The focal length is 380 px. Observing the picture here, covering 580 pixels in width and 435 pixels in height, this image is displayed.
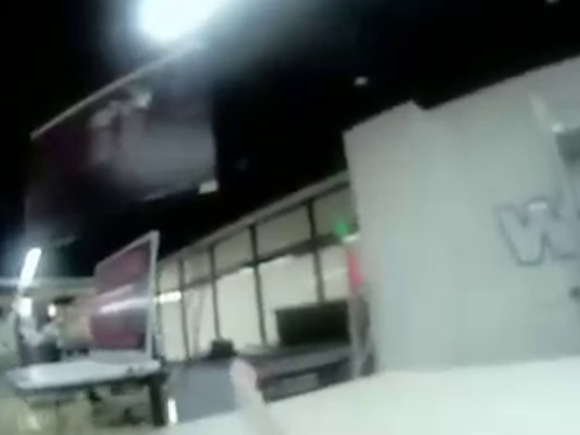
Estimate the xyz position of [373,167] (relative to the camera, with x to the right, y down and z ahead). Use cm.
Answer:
(72.7, -45.4, 327.4)

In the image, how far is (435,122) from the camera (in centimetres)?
301.3

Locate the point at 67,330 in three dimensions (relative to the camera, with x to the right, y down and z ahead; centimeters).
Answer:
(-291.2, 136.7, 417.9)

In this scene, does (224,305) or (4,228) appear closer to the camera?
(4,228)

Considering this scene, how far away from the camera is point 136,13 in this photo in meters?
1.994

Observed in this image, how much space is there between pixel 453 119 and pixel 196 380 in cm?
290.3

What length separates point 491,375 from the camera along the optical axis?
83.1cm

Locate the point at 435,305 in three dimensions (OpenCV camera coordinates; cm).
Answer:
(114.7, 64.2, 275.4)

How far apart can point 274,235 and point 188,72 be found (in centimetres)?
388.0

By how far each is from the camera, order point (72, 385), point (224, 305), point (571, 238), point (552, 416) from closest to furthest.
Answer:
point (552, 416) → point (72, 385) → point (571, 238) → point (224, 305)

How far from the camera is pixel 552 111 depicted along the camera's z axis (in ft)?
7.784

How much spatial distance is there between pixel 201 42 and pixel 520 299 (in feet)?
8.631

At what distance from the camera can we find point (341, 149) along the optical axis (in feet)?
12.333

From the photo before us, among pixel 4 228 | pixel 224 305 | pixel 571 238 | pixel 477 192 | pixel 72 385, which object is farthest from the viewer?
pixel 224 305

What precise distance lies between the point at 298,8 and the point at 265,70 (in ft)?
2.115

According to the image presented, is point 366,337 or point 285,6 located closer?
point 285,6

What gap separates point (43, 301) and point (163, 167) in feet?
15.770

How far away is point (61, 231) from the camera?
2.534 ft

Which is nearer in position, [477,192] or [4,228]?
[477,192]

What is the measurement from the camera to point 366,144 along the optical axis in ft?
11.014

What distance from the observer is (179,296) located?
5330 millimetres

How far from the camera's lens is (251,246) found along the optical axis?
4761 mm

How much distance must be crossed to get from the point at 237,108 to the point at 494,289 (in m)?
2.522
